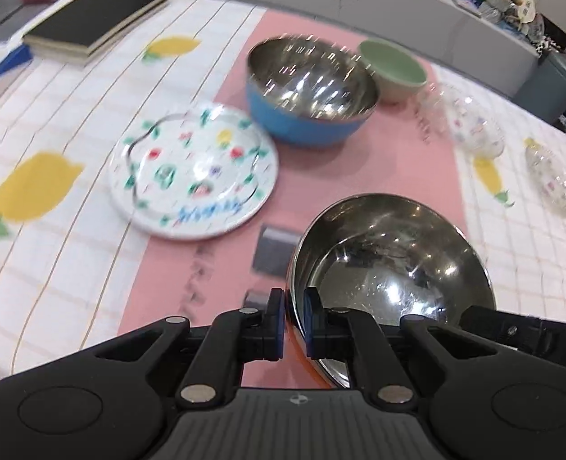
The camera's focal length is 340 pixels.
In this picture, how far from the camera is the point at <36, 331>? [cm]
19.1 cm
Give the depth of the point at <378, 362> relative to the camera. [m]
0.072 m
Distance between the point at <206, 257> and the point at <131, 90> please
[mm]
216 mm
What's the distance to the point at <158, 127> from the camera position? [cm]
29.5 cm
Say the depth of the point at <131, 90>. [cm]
32.0 cm
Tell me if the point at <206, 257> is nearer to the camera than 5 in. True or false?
False
